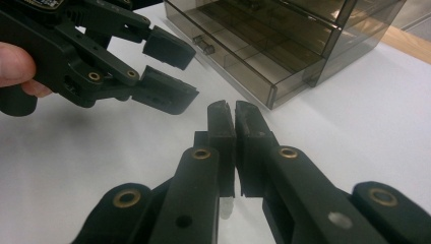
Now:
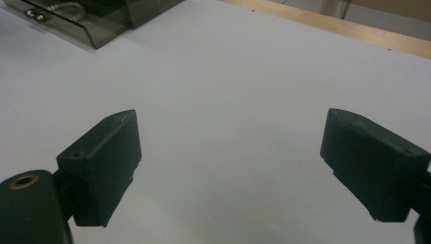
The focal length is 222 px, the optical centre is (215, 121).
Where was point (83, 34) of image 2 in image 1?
[263, 90]
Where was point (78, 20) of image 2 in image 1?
[243, 56]
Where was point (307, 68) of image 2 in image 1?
out of view
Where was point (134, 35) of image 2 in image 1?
[314, 96]
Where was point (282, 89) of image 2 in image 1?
out of view
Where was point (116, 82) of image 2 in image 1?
hidden
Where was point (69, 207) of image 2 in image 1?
on the gripper
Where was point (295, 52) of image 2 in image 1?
out of view
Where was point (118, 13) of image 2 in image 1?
[308, 69]
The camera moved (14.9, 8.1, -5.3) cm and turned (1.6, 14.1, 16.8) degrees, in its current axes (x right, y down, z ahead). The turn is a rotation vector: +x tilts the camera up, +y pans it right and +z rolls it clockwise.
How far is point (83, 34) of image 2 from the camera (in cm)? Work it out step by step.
Same point in image 1: (263, 90)
Lens distortion: small
Without the rotation = (263, 90) rotated by (-1.6, -14.1, -16.8) degrees = (199, 92)
Disparity in x = 199 - 83 = 116 px
Pixels from centre = 199 - 215 = -16 px
Depth = (focal length * move right - pixels from centre * move ahead) / disparity = (222 * 14.9 - (-16) * (-5.3)) / 116 = (3307.8 - 84.8) / 116 = 3223 / 116 = 27.8 cm
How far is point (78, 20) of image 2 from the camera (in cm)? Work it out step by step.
Same point in image 1: (243, 56)
Lens distortion: small
Without the rotation = (243, 56) rotated by (-1.6, -14.1, -16.8) degrees = (170, 65)
Disparity in x = 170 - 78 = 92 px
Pixels from centre = 170 - 215 = -45 px
Depth = (focal length * move right - pixels from centre * move ahead) / disparity = (222 * 14.9 - (-45) * (-5.3)) / 92 = (3307.8 - 238.5) / 92 = 3069.3 / 92 = 33.4 cm
